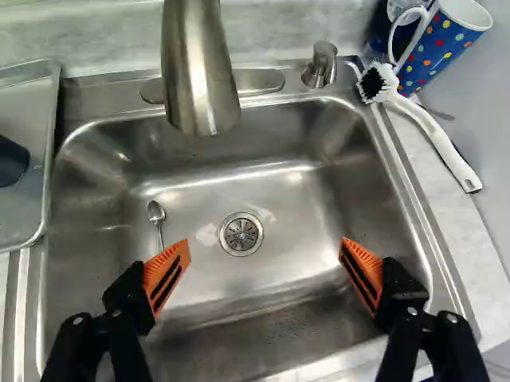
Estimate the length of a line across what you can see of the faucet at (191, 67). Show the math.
True size ≈ 4.7 cm
Edges: (162, 69), (231, 65)
Size in pixels = √((231 − 162)² + (69 − 65)²) = 69 px
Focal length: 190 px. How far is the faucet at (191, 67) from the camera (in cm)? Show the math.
Depth = focal length × true size / size in pixels = 190 × 4.7 / 69 = 12.9 cm
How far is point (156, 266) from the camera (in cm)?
13.7
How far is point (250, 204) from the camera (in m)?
0.51
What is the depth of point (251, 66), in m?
0.38
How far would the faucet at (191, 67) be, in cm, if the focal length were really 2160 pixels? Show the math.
Depth = focal length × true size / size in pixels = 2160 × 4.7 / 69 = 147.1 cm
